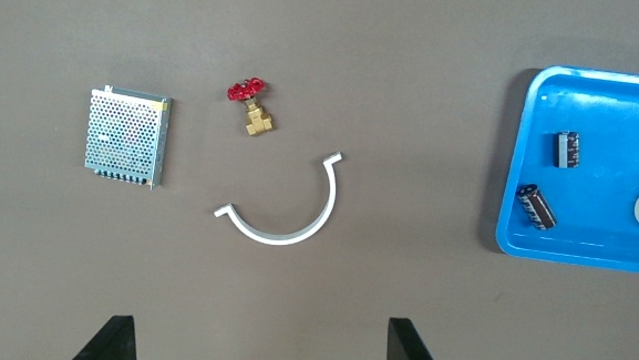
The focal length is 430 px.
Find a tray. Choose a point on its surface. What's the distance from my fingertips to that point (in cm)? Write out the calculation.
Where the fingertips would meet: at (261, 340), depth ≈ 16.4 cm
Tray: at (517, 185), depth ≈ 61.2 cm
Ahead = object depth − fingertip depth = 61.2 − 16.4 = 44.8 cm
Right of the fingertips ≈ 33.9 cm
Down from the fingertips ≈ -5.2 cm
Distance = √(ahead² + right² + down²) = √(44.8² + 33.9² + (-5.2)²) = 56.4 cm
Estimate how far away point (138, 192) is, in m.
0.643
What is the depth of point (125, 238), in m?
0.658
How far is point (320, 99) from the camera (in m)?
0.604
